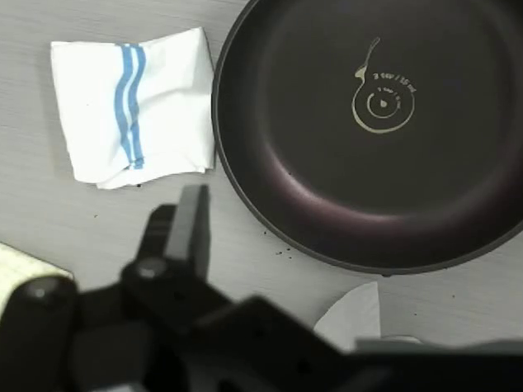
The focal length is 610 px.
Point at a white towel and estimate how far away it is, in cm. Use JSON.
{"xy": [131, 86], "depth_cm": 60.3}
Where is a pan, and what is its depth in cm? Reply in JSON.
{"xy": [399, 108], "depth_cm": 58.7}
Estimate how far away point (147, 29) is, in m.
0.606
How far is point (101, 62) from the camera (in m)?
0.602
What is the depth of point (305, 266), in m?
0.679
